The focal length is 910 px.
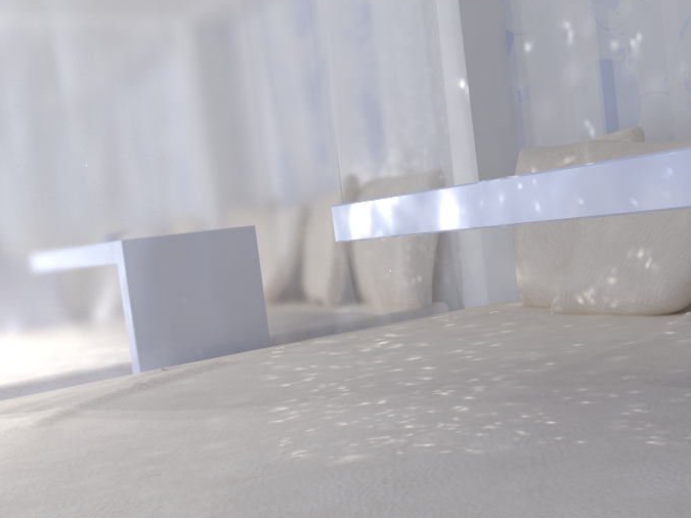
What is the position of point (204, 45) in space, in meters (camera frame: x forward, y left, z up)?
(2.68, 0.41, 0.62)

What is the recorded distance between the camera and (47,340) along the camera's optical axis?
95.8 inches

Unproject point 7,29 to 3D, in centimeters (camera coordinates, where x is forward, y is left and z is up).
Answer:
(240, 86, 59)

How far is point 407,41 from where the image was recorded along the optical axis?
308 cm

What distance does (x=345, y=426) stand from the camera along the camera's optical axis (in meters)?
1.35

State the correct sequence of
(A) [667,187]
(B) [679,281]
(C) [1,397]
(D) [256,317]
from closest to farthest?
(A) [667,187]
(B) [679,281]
(C) [1,397]
(D) [256,317]

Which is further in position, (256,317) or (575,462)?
(256,317)

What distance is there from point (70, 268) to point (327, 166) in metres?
0.85

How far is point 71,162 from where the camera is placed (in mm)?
2487

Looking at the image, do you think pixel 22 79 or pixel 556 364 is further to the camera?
pixel 22 79

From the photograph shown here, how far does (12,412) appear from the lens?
6.36 ft

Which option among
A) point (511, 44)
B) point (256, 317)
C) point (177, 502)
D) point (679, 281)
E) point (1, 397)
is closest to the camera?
point (177, 502)

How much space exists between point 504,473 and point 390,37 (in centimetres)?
224

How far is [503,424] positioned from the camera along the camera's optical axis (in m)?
1.23

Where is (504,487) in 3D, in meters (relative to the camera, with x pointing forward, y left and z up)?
(0.97, -0.17, -0.25)

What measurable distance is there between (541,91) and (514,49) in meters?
0.20

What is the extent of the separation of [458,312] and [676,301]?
863 mm

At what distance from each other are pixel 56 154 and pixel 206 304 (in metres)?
0.58

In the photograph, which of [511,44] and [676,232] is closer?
[676,232]

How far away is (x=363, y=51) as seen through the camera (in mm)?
2959

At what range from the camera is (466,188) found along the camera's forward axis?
1.28 metres

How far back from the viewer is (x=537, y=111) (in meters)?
3.11

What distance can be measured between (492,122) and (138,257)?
52.4 inches
